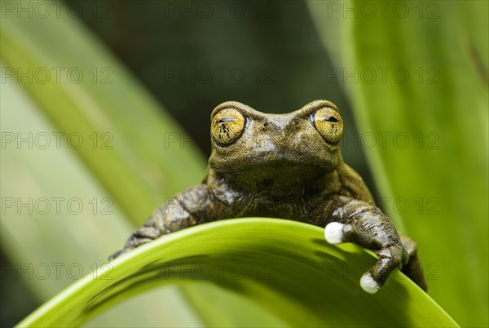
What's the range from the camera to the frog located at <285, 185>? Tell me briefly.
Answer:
Close to 6.2 inches.
